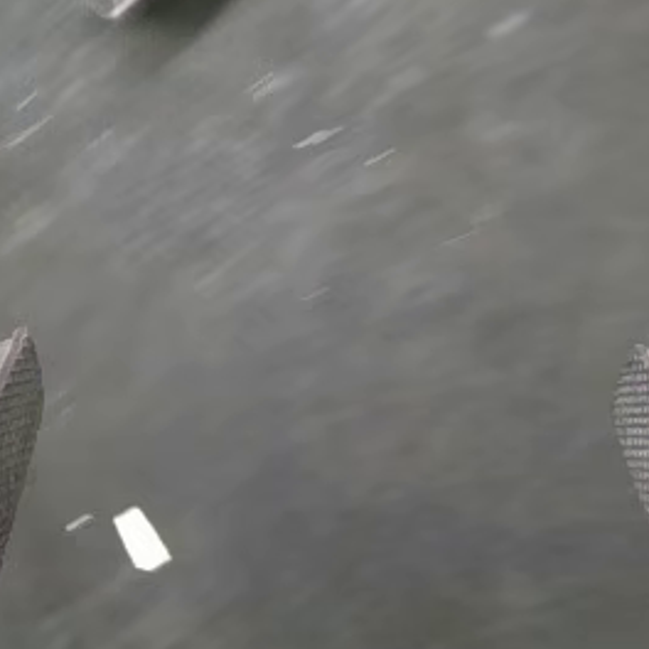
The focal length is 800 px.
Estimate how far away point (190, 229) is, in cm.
28.8
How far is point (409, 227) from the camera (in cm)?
26.3
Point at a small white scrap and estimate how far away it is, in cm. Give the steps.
Position in the image: (138, 537)
Opposite edges: (124, 511), (156, 567)
Apparent size = √((156 - 124)² + (567 - 511)²) = 64 px
True size ≈ 2.1 cm
Distance from the camera = focal length × true size / apparent size = 800 × 2.1 / 64 = 26.2 cm
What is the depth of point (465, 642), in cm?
22.5
